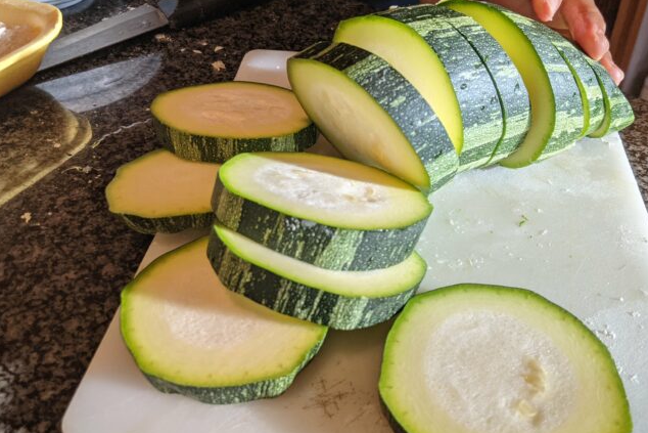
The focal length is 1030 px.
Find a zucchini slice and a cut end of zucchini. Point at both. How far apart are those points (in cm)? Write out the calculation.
Zucchini slice: pixel (321, 210), depth ≈ 46.5 cm
Cut end of zucchini: pixel (502, 391), depth ≈ 43.6 cm
Difference in the image plane ≈ 10.9 cm
Depth difference = 46.5 - 43.6 = 2.9 cm
Distance = √(difference in the image plane² + depth difference²) = √(10.9² + 2.9²) = 11.3 cm
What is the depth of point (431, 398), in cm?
43.3
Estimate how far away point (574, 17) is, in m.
0.65
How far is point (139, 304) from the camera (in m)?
0.46
